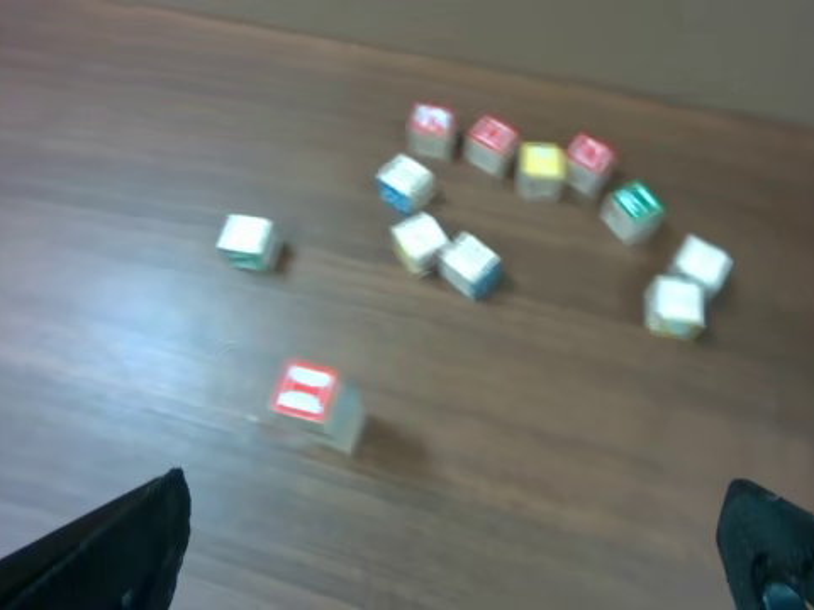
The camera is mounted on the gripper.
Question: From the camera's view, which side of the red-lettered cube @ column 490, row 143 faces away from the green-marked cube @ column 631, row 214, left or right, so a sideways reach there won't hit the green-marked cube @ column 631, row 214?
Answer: left

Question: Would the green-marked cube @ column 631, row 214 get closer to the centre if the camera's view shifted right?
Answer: yes

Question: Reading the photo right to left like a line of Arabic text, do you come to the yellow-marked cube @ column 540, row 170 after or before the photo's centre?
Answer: before

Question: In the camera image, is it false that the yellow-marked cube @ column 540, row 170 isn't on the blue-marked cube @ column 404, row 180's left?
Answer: no

